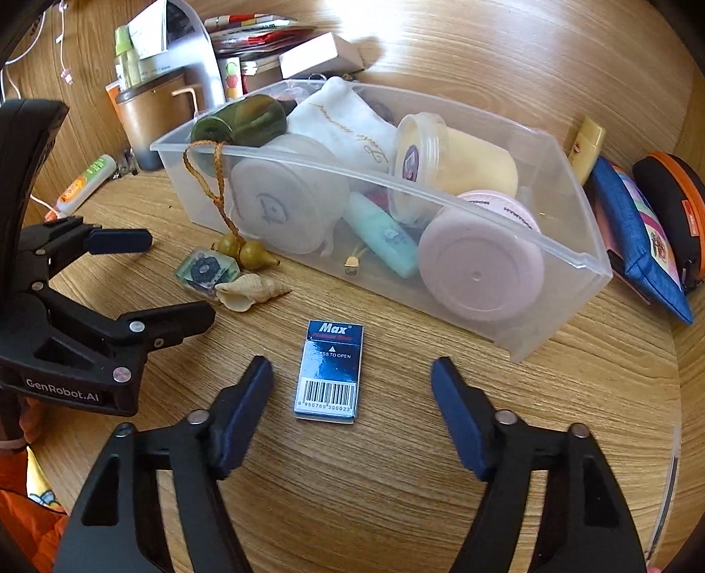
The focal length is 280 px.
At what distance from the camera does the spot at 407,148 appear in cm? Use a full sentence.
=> The depth at the spot at 407,148 is 15.5 cm.
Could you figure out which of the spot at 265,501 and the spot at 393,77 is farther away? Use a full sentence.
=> From the camera's viewpoint, the farther of the spot at 265,501 and the spot at 393,77 is the spot at 393,77.
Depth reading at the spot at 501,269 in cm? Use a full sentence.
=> The distance from the camera to the spot at 501,269 comes out to 9.5 cm.
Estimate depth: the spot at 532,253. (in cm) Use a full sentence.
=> The spot at 532,253 has a depth from the camera of 8.1 cm.
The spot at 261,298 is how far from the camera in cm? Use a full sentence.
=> Along the camera's viewing axis, the spot at 261,298 is 14.4 cm out.
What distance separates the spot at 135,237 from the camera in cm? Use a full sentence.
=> The camera is separated from the spot at 135,237 by 15.8 cm.
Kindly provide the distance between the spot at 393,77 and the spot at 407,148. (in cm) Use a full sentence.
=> Taking depth into account, the spot at 393,77 and the spot at 407,148 are 20.7 cm apart.
